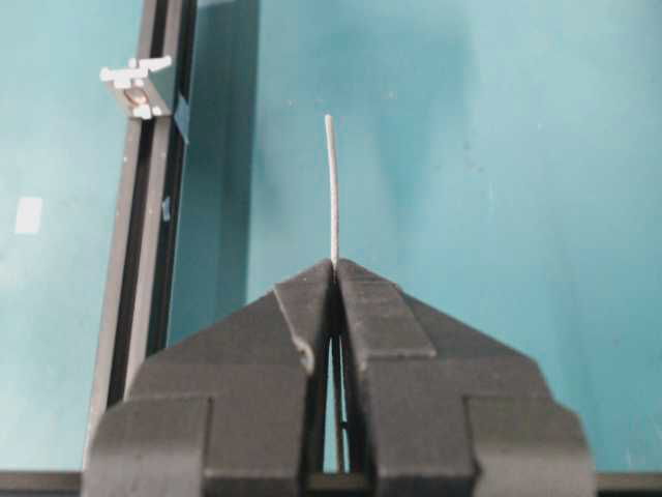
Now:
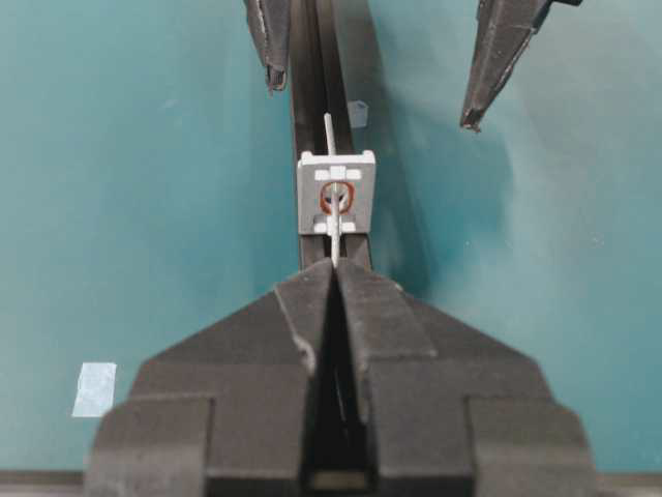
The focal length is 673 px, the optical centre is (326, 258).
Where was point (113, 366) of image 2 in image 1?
[40, 202]
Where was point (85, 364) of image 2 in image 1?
[23, 200]
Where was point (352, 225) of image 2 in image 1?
[157, 111]
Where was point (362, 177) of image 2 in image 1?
[145, 85]
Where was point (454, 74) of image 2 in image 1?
out of view
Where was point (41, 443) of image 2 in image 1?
out of view
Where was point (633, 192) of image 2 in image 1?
[435, 54]
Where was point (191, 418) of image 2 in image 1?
on the gripper
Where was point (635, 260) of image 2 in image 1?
[414, 115]
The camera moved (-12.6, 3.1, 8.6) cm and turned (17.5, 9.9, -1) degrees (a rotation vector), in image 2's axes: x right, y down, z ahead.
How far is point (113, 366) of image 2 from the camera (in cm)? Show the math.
In image 1: (40, 202)
Lens distortion: small
With the camera's turn undone = (40, 202) rotated by (-17.5, -9.9, 1) degrees = (-119, 409)
Shift in x = -119 - 113 = -232 px
Pixels from centre = -119 - 326 = -445 px
Depth = (focal length * move right - pixels from centre * move ahead) / shift = (673 * (-12.6) - (-445) * 8.6) / (-232) = (-8479.8 - (-3827)) / (-232) = -4652.8 / (-232) = 20.1 cm
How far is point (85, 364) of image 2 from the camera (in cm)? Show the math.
In image 1: (23, 200)
Lens distortion: small
With the camera's turn undone = (23, 200) rotated by (-17.5, -9.9, 1) degrees = (-140, 406)
Shift in x = -140 - 85 = -225 px
Pixels from centre = -140 - 326 = -466 px
Depth = (focal length * move right - pixels from centre * move ahead) / shift = (673 * (-12.6) - (-466) * 8.6) / (-225) = (-8479.8 - (-4007.6)) / (-225) = -4472.2 / (-225) = 19.9 cm
